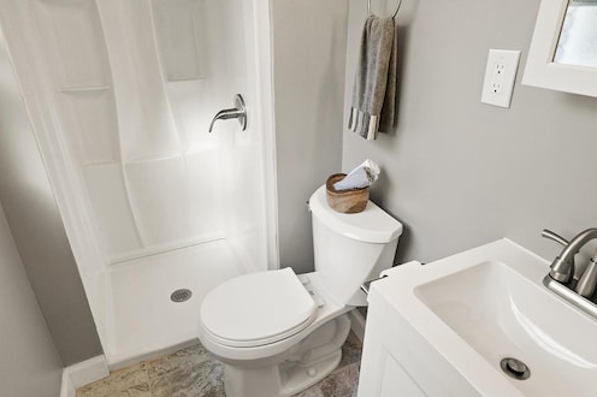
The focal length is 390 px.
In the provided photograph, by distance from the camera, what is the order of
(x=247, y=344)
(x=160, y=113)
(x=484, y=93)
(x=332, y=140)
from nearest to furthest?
(x=484, y=93) → (x=247, y=344) → (x=332, y=140) → (x=160, y=113)

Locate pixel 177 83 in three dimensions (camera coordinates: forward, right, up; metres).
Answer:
(2.06, -0.64, 0.61)

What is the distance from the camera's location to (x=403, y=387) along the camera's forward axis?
2.72 ft

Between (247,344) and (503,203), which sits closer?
(503,203)

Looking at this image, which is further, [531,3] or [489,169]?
[489,169]

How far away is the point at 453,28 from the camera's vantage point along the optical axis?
105 cm

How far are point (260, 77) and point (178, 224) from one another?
4.25ft

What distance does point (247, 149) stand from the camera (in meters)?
1.78

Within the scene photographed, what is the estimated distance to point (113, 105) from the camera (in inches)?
77.9

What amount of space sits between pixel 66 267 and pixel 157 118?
100 centimetres

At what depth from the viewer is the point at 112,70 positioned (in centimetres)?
191

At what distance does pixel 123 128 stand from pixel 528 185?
6.15 feet

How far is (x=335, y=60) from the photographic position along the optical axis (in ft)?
4.84

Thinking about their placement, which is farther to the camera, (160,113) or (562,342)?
(160,113)

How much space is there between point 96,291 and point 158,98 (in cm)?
103

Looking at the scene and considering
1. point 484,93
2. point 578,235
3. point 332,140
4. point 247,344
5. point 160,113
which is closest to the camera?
point 578,235

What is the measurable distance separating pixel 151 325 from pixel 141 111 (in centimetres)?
109

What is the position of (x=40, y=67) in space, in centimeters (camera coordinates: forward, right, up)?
(173, -114, 58)

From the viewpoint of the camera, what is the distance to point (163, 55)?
77.9 inches

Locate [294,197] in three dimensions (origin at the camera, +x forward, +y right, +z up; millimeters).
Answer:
(1641, -18, 2)

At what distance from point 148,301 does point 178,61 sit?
49.7 inches

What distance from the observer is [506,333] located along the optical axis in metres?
0.89

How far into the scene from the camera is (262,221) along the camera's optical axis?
1720mm
